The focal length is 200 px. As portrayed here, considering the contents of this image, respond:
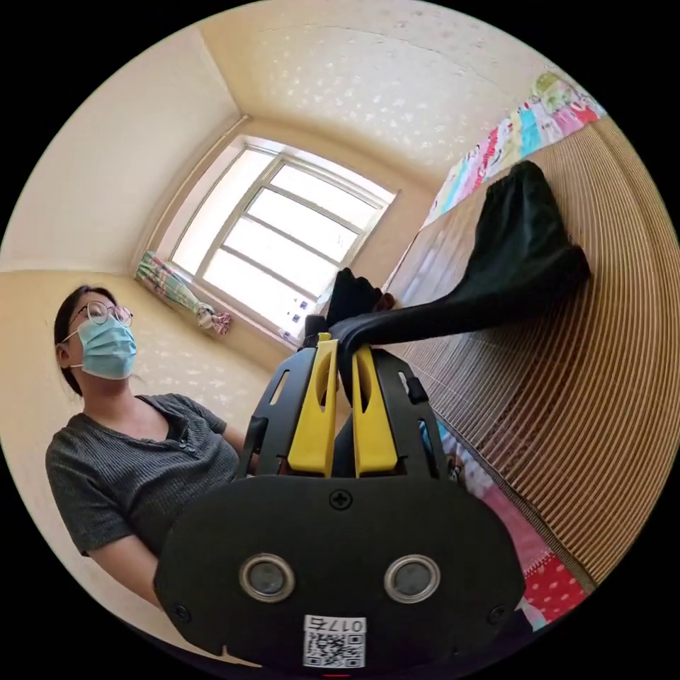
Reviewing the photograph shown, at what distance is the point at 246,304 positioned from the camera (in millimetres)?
1847

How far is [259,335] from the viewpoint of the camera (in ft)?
5.878

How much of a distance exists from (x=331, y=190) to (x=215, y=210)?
4.354 feet

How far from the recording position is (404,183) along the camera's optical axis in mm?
1515

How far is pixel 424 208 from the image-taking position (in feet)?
5.126

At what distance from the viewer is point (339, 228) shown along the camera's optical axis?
71.15 inches

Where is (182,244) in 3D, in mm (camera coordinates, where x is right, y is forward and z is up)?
(-1852, 1694, 1199)

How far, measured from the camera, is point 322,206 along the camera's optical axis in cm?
175.6

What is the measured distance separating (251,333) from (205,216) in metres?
1.529

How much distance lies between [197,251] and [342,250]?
5.343 feet

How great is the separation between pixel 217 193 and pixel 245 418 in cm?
241.5

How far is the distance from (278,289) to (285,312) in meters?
0.244

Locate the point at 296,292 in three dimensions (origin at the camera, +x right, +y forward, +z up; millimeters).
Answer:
(-428, 1875, 523)

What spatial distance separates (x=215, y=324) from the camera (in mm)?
1633

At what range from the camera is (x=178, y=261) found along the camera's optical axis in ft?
5.674

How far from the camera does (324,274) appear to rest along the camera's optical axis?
1.867m

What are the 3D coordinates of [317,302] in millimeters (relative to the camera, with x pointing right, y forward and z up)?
(-212, 1853, 414)

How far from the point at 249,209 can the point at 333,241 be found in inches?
39.87
